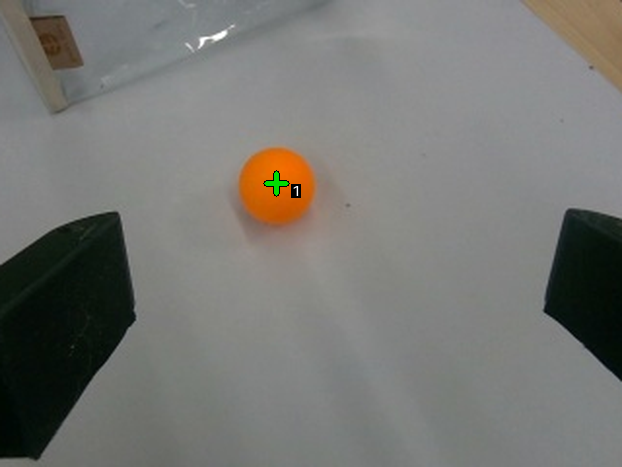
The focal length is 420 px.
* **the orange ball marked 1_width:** 39 millimetres.
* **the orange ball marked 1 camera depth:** 210 millimetres.
